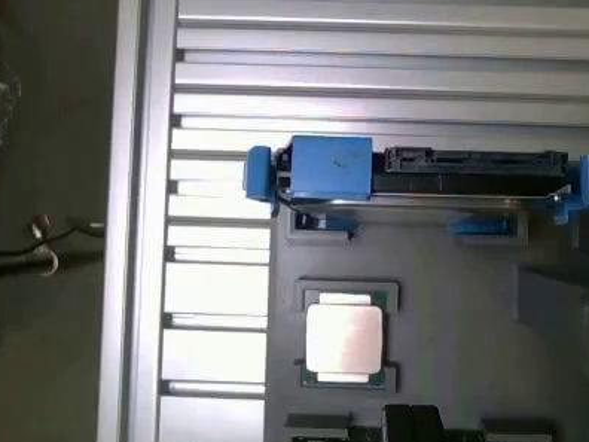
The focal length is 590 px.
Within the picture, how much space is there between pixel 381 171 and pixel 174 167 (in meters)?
0.200

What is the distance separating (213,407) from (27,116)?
108.8 centimetres

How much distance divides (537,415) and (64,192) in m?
1.122

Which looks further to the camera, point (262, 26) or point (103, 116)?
point (103, 116)

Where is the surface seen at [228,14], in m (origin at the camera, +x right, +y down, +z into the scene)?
(-0.040, -0.126, 0.357)

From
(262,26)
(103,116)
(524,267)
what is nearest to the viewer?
(524,267)

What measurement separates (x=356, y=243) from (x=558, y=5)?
7.35 inches

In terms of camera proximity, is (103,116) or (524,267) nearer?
(524,267)

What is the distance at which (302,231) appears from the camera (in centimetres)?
32.8

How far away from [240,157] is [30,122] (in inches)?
41.48

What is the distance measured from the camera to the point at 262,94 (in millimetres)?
354

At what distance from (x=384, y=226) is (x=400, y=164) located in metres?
0.147

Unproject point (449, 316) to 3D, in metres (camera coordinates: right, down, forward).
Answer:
(0.088, 0.054, 0.327)

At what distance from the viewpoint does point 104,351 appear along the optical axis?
14.35 inches

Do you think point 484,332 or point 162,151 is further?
point 162,151

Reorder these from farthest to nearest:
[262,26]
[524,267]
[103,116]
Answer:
[103,116] > [262,26] > [524,267]

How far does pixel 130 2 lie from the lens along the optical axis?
14.37 inches

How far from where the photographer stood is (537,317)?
0.274 meters

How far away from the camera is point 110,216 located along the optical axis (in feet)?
1.200

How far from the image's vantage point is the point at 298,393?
338 mm

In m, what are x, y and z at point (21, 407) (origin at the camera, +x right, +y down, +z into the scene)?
(-0.551, 0.377, 1.272)

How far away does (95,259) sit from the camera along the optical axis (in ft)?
2.083

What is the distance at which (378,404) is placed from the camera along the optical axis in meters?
0.332
